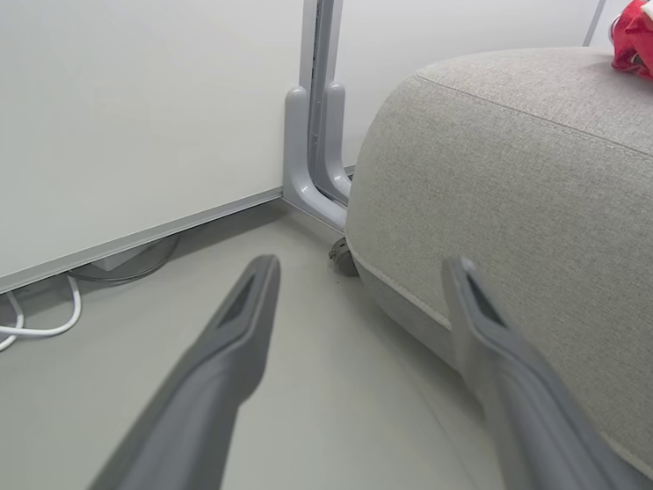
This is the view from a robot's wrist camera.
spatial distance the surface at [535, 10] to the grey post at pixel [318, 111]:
637 millimetres
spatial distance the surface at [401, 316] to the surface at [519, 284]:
178 millimetres
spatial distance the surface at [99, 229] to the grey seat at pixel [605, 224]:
534 millimetres
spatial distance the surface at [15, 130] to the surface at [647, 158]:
543 millimetres
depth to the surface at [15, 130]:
432 millimetres
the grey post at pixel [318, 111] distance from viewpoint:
691 millimetres
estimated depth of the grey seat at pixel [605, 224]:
277 millimetres
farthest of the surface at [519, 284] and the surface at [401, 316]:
the surface at [401, 316]
